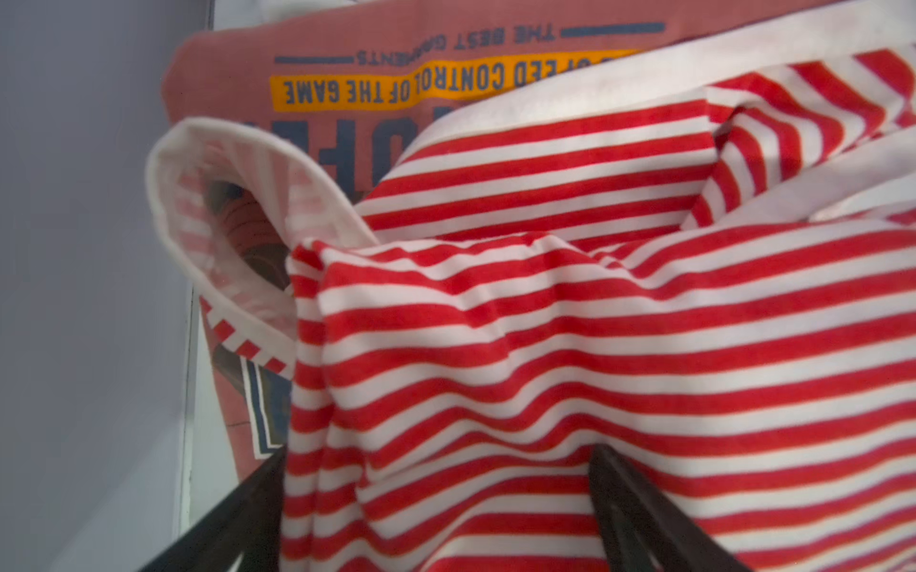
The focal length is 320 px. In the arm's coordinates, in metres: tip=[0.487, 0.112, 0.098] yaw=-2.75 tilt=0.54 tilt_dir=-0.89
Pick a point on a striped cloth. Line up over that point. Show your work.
Striped cloth: pixel (545, 312)
Where the gripper would land: (447, 468)
Error right in the picture ≈ 0.027 m
Error up in the picture ≈ 0.043 m
Picture right, in the arm's axes = (cos(yaw), sin(yaw)) = (cos(-2.75), sin(-2.75)) = (-0.924, -0.382)
Picture up, in the arm's axes = (-sin(yaw), cos(yaw)) = (0.382, -0.924)
Move = error right * picture right + error up * picture up = 0.027 * (-0.924, -0.382) + 0.043 * (0.382, -0.924) = (-0.009, -0.050) m
Goal = tip + move = (0.487, 0.112) + (-0.009, -0.050) = (0.478, 0.062) m
Distance to move = sqrt((-0.009)^2 + (-0.050)^2) = 0.051 m
Lined up to begin with (within 0.02 m)? 0.051 >= 0.02, so no
